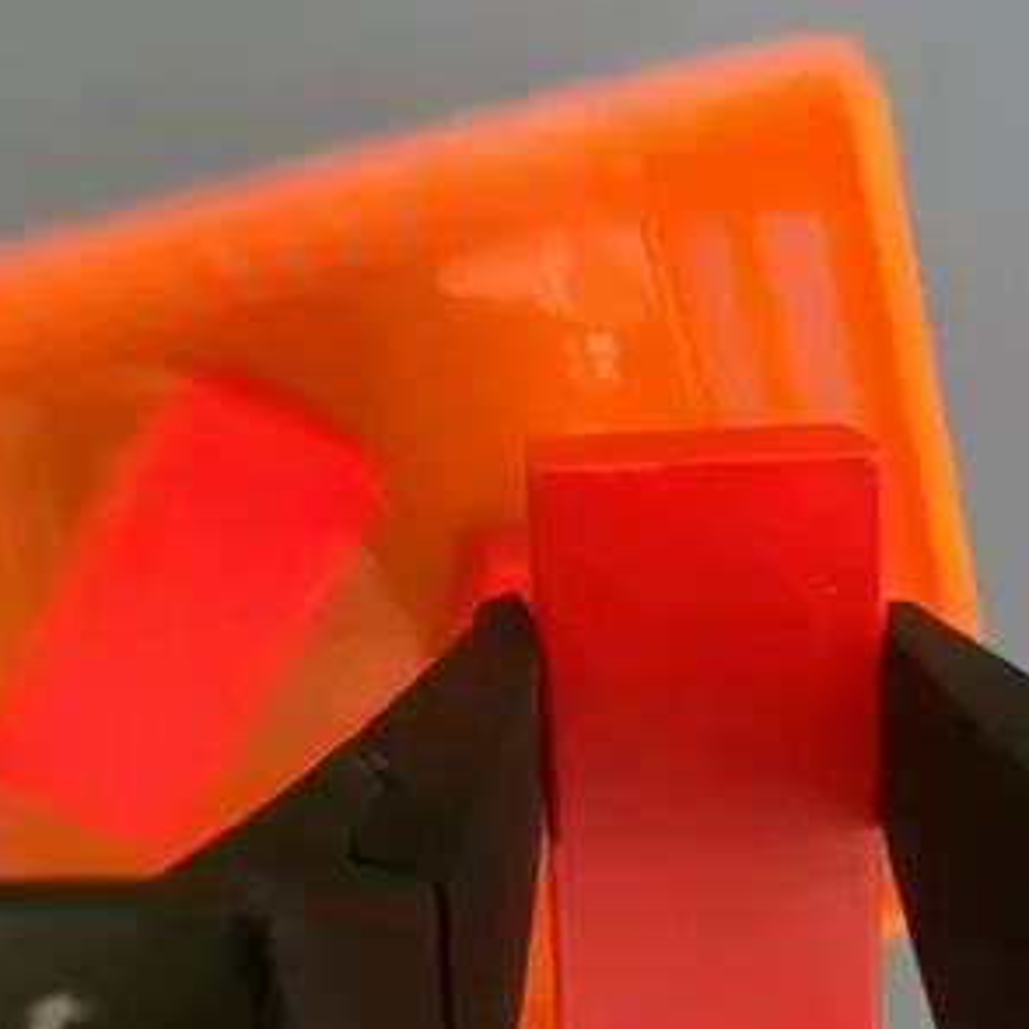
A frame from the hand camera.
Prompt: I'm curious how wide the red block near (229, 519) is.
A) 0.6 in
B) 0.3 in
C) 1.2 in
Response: C)

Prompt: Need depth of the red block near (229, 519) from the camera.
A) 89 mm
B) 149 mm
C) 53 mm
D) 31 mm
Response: B)

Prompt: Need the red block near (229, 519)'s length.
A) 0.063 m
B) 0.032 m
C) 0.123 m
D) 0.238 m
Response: A)

